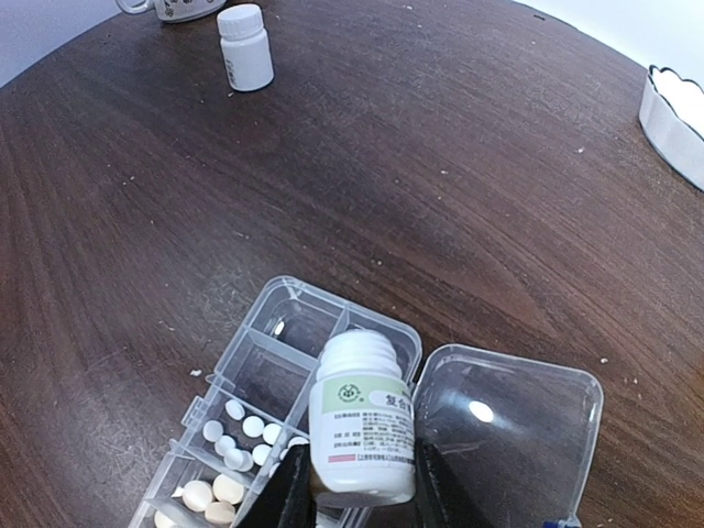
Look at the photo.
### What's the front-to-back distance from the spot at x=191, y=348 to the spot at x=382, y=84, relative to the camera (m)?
0.103

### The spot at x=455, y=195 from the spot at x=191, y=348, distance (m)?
0.150

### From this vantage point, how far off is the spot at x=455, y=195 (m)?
0.193

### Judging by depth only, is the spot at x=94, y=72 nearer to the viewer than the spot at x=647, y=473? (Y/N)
N.

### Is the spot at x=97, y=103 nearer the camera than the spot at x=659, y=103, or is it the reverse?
spot at x=659, y=103

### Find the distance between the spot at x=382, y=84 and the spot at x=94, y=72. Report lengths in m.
0.293

